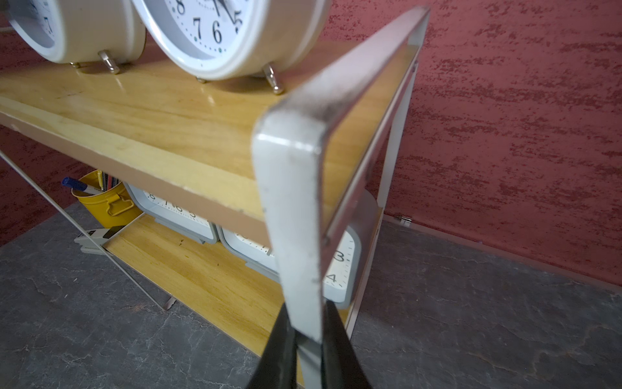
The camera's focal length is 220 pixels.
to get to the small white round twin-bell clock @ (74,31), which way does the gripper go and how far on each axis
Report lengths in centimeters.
13.3 left, then 10.8 up, then 8.4 forward
